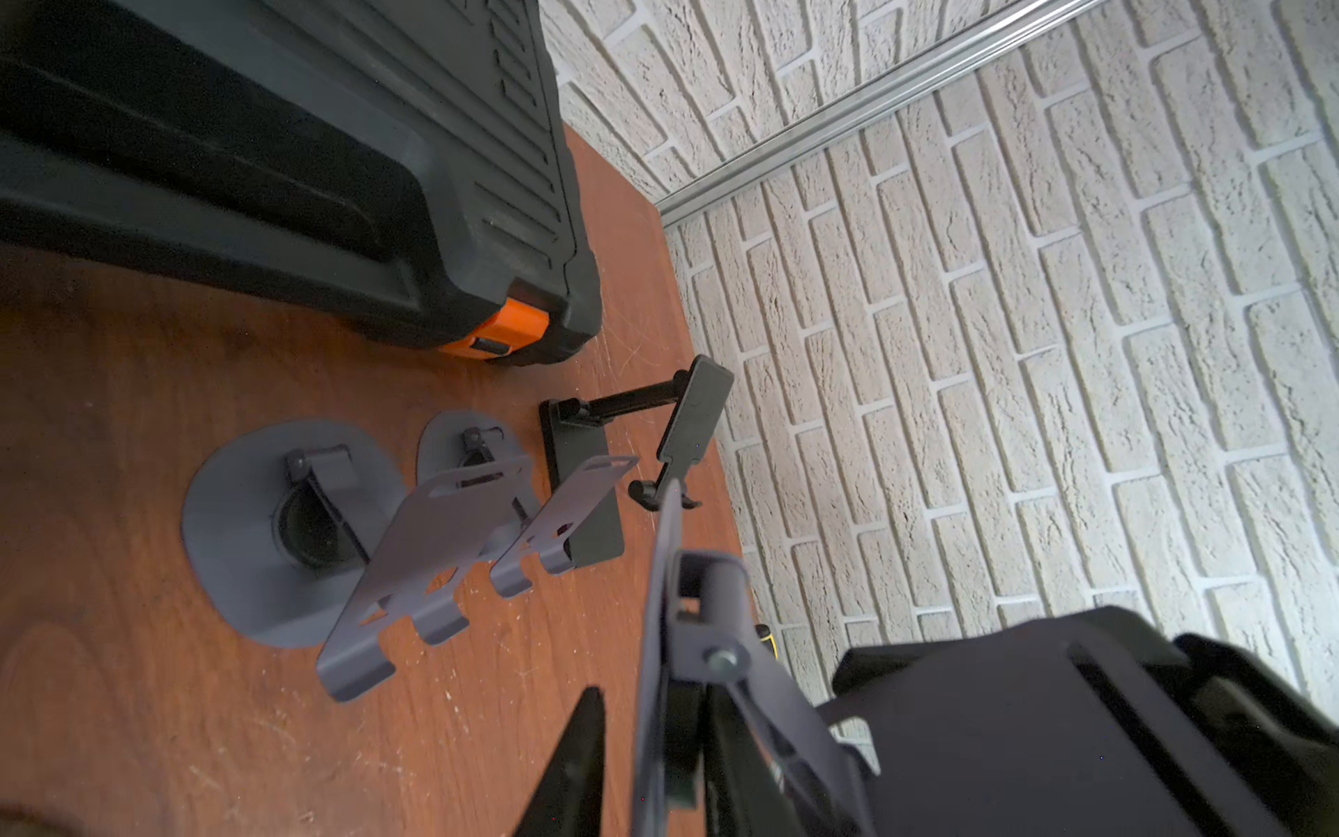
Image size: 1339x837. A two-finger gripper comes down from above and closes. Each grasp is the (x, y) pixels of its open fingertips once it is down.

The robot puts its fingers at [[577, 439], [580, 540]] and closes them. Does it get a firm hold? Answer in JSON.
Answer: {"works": true}

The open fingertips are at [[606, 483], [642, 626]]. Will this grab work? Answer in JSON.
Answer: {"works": false, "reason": "misses"}

